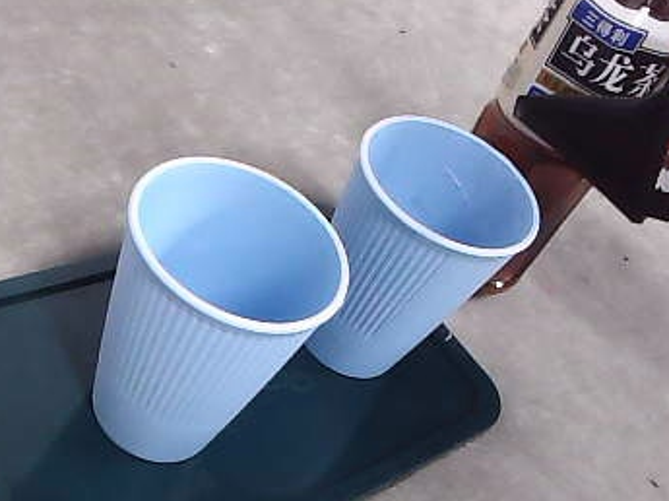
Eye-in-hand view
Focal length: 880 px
Would it be wrong to say the blue cup @ 229,268 is in the left half of the picture?
No.

Which half of the photo could be discarded by mistake without losing the blue cup @ 229,268, left or right?
Right.

